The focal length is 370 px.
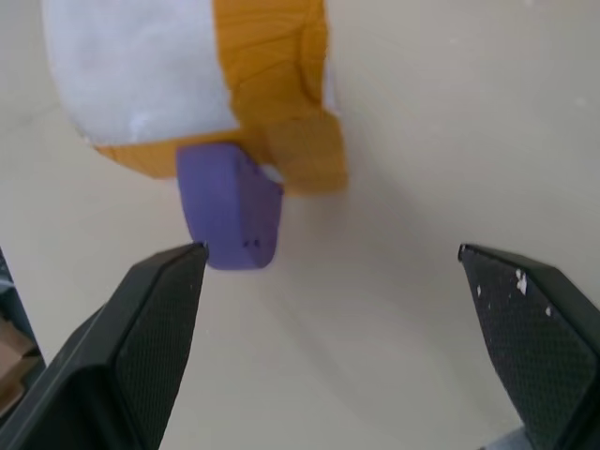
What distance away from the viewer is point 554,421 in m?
0.064

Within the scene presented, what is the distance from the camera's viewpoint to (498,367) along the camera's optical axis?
3.24 inches

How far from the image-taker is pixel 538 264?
0.078 metres

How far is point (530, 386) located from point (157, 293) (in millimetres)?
74

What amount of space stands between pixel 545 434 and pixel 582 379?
0.014 metres

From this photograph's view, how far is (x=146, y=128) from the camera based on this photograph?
0.131m

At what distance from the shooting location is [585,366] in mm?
60

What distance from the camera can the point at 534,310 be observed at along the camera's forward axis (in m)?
0.070

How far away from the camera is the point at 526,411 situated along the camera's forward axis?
0.236 ft

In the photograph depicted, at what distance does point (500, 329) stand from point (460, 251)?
2.8cm

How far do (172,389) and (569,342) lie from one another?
2.92 inches

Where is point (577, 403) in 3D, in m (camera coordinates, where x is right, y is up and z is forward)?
(0.046, -0.030, 0.061)

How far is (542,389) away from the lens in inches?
2.66

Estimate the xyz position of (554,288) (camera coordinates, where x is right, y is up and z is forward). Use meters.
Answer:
(0.049, -0.012, 0.070)

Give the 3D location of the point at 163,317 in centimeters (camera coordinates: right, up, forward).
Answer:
(-2.7, -1.8, 7.2)

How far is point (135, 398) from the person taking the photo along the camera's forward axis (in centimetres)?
6.1

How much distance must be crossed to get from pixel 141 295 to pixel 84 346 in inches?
0.48

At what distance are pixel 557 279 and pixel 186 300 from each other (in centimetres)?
7.9
